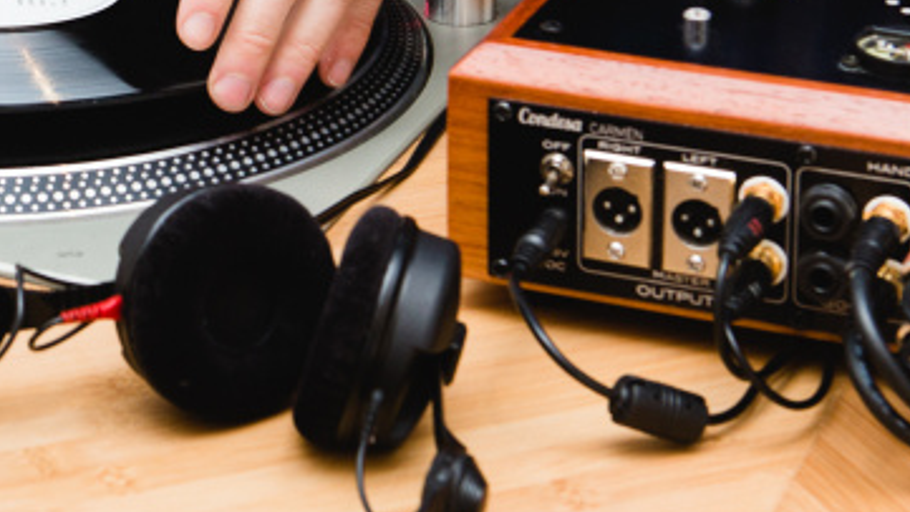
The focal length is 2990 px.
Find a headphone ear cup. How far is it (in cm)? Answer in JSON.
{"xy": [223, 298], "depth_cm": 93.9}
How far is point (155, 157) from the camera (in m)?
1.089
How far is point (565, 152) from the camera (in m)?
0.981
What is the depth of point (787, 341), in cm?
98.5
